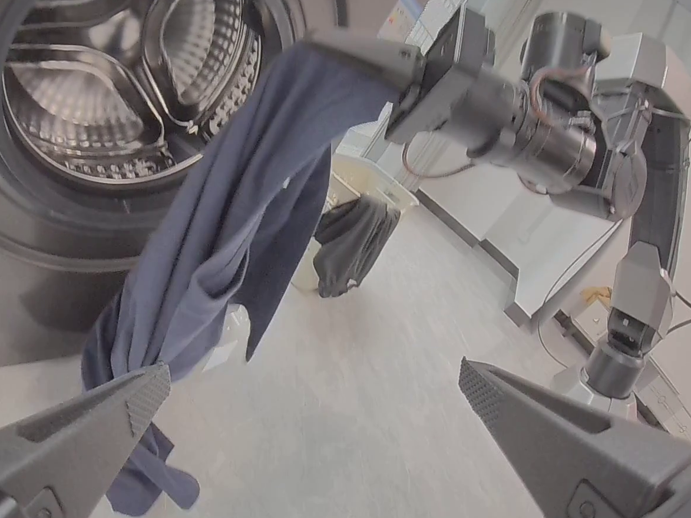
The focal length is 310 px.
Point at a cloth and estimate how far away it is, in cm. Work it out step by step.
Pixel: (353, 232)
Edges: (318, 292), (372, 197)
Span in the image = sqrt((372 - 318)**2 + (292 - 197)**2) = 109 px
Actual span ~ 26.9 cm
Depth = focal length * actual span / span in the image = 310 * 26.9 / 109 = 76.5 cm
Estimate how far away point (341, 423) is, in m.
0.589
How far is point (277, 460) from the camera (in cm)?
46.4
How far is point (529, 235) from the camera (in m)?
2.222
